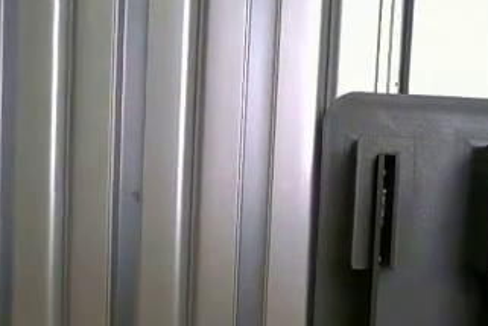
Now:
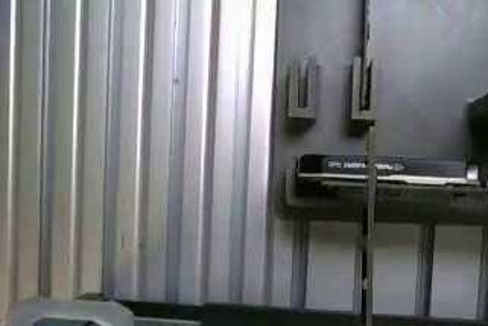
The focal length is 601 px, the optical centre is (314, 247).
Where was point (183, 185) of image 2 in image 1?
out of view
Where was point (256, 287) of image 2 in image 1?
out of view
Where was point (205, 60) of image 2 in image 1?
out of view
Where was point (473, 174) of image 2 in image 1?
out of view
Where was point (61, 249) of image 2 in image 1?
out of view
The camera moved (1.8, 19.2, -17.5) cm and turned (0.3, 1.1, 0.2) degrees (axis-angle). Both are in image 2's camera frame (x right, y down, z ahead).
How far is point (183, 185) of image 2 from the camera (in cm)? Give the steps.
Match in image 1: out of view, so can't triangulate
Estimated depth ~ 37.0 cm
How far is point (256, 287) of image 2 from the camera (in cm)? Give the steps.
Match in image 1: out of view, so can't triangulate
Estimated depth ~ 37.6 cm
